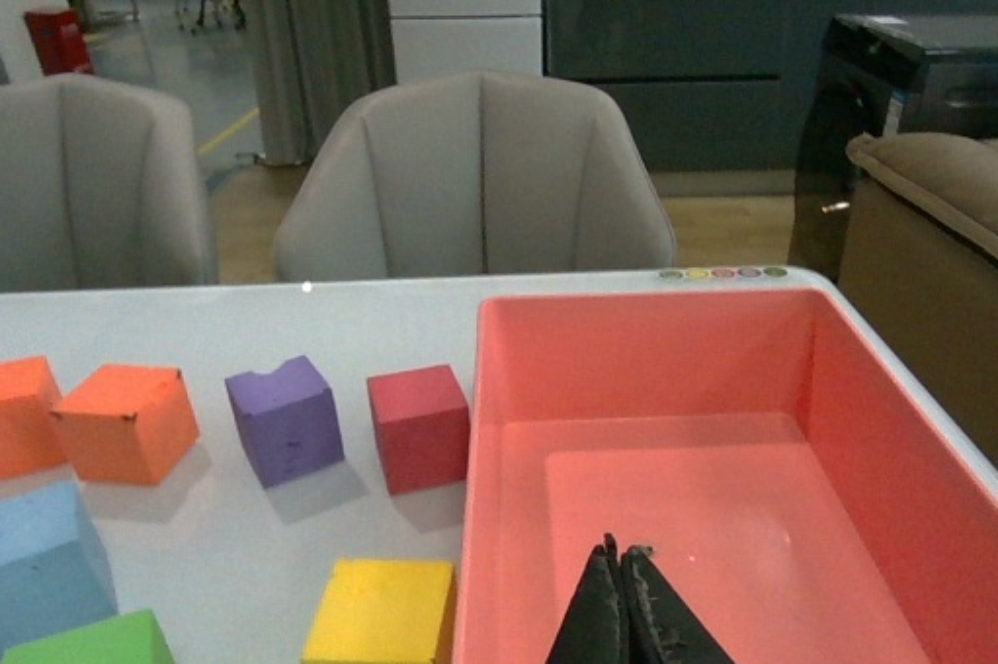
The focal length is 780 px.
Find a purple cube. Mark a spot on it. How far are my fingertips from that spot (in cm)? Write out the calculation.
Where the fingertips would meet: pixel (586, 562), depth: about 10.0 cm
Purple cube: pixel (282, 409), depth: about 51.6 cm
Forward = object depth - fingertip depth = 51.6 - 10.0 = 41.6 cm
Right of the fingertips: about -16.9 cm
Down from the fingertips: about -0.8 cm
Total distance = sqrt(forward^2 + right^2 + down^2) = sqrt(41.6^2 + (-16.9)^2 + (-0.8)^2) = 44.9 cm
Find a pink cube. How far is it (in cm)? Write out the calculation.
Pixel: (420, 418)
Edges: (413, 369), (432, 485)
Size in the image = sqrt((432 - 413)^2 + (485 - 369)^2) = 118 px
True size: about 8.1 cm
Depth = focal length * true size / size in the image = 780 * 8.1 / 118 = 53.5 cm
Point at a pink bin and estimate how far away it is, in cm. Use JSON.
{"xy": [725, 428], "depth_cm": 58.5}
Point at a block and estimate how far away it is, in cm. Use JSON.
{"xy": [377, 651], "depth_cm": 34.3}
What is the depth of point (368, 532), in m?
0.502
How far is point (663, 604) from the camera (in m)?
0.085
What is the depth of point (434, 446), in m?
0.518
